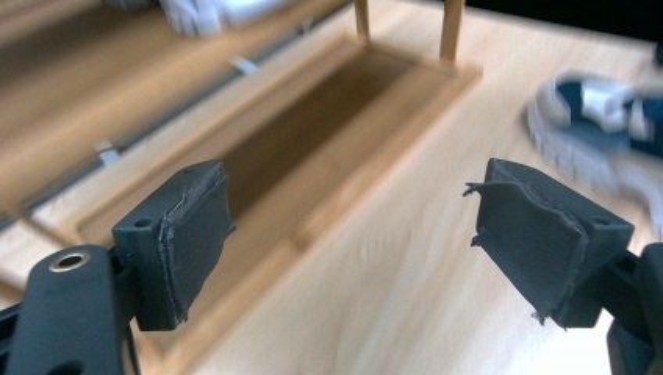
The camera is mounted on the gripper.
Question: What's the depth of the spot at (322, 50) in this frame? Report lengths in cm.
Answer: 48.3 cm

Question: What's the camera depth reading for the spot at (235, 158)? Report lengths in cm.
Answer: 37.5 cm

Question: the camera and the spot at (308, 150) more than 90 cm apart? (yes/no)
Answer: no

Question: What's the depth of the spot at (60, 199) in this frame? Report lengths in cm.
Answer: 37.7 cm

Question: Tell me the distance from the viewpoint to the spot at (566, 303). Report lengths in cm.
Answer: 7.2 cm

Question: Now find how far the spot at (351, 96) is from the spot at (60, 199). Report lengths in cm.
Answer: 35.2 cm

Question: Along the viewing direction, how far away is the spot at (258, 130)? Report lengths in cm.
Answer: 39.8 cm

Question: Need depth of the spot at (351, 96) from the camera. Report lengths in cm.
Answer: 41.2 cm

